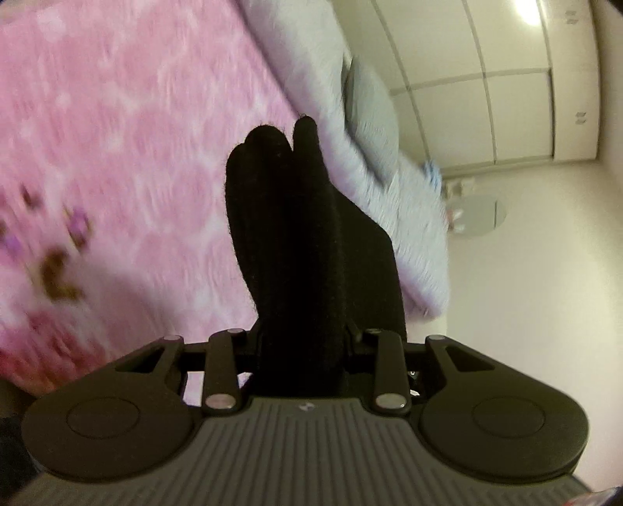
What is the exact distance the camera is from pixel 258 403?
0.202 feet

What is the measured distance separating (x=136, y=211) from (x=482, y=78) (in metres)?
2.205

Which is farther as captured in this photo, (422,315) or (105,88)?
(422,315)

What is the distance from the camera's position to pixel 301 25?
1.978ft

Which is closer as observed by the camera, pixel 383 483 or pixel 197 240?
pixel 383 483

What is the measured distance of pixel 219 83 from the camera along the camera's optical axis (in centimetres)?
50.5

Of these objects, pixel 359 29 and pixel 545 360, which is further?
pixel 359 29

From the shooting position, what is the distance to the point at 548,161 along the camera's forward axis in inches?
70.60

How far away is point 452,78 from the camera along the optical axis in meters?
1.610

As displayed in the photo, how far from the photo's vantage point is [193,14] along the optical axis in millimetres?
423

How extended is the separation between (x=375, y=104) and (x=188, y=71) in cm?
63.7

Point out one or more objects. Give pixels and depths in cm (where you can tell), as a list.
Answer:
- black fleece garment (312, 253)
- pink rose blanket (136, 136): 34.5 cm

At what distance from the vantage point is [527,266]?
152.1cm

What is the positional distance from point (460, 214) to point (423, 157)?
0.579 metres

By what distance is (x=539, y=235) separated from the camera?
62.39 inches

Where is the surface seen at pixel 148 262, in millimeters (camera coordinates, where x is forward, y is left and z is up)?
(352, 211, -20)

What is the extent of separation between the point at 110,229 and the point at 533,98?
2.518m

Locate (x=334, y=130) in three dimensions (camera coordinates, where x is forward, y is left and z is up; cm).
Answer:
(78.7, -8.2, 33.2)
